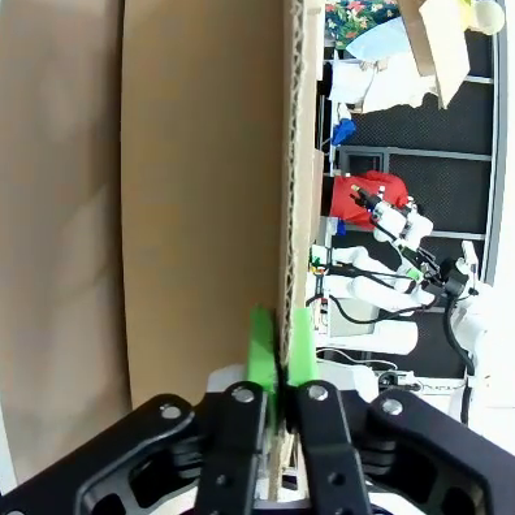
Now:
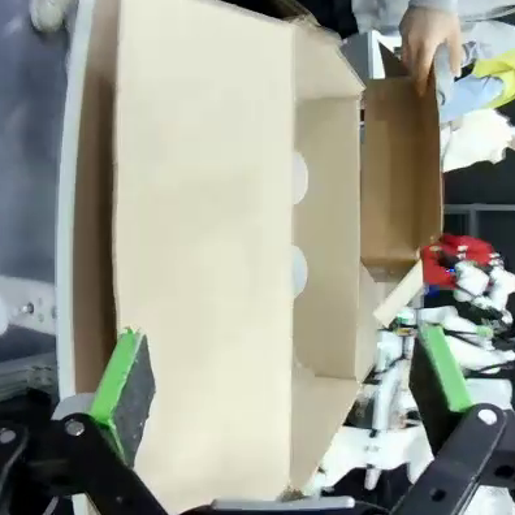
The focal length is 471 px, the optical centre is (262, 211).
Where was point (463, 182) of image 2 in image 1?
[380, 125]
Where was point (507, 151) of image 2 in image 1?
[428, 96]
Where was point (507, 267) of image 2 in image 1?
[420, 211]
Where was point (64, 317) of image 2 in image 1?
out of view
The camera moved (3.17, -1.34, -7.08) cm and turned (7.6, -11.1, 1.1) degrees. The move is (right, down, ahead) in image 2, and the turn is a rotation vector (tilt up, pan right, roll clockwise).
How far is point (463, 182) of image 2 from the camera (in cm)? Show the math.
Same point in image 1: (380, 125)
Lens distortion: too large to triangulate
Estimated depth ≈ 454.1 cm
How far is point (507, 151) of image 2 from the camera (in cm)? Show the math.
Same point in image 1: (428, 96)
Lens distortion: too large to triangulate
Estimated depth ≈ 434.7 cm
